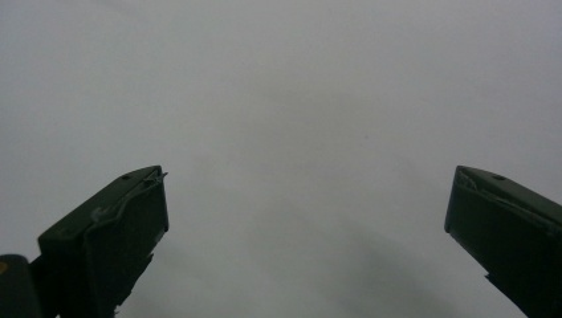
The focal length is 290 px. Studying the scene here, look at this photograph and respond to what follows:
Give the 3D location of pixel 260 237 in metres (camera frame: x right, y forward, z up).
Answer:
(-0.009, 0.131, -0.036)

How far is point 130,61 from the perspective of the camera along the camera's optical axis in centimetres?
18.9

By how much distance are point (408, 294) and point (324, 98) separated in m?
0.107

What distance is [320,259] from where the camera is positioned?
4.95 inches

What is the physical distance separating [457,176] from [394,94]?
9.4cm

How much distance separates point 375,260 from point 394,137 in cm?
6.5

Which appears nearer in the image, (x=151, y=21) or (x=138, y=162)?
(x=138, y=162)

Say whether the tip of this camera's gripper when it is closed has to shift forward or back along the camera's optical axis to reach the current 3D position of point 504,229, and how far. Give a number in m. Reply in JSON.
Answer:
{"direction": "back", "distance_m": 0.044}

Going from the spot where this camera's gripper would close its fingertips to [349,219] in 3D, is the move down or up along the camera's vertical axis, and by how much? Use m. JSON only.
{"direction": "down", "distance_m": 0.022}

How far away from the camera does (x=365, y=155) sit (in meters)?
0.148

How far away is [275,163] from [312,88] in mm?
55

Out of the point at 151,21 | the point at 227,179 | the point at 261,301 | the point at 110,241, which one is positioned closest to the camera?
the point at 110,241

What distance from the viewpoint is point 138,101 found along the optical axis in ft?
0.564

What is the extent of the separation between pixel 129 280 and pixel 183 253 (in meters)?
0.062

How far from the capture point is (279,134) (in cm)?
15.6

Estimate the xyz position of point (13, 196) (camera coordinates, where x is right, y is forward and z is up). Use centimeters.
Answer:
(-13.4, 14.4, -1.9)

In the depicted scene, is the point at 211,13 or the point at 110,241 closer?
the point at 110,241

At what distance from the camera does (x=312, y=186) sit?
5.55 inches

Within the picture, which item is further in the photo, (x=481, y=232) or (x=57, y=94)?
(x=57, y=94)

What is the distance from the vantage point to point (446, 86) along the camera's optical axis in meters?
0.168

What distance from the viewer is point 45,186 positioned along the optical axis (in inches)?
5.77

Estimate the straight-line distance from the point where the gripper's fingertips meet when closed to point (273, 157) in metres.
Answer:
0.040

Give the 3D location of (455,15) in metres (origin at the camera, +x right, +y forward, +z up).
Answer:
(0.122, 0.200, 0.100)

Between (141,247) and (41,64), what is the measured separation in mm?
191

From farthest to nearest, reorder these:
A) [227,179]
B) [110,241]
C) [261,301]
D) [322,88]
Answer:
[322,88] → [227,179] → [261,301] → [110,241]

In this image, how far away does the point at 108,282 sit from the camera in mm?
61

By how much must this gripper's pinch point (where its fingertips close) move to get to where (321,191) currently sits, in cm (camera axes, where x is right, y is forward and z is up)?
(1.1, 2.7, -0.9)
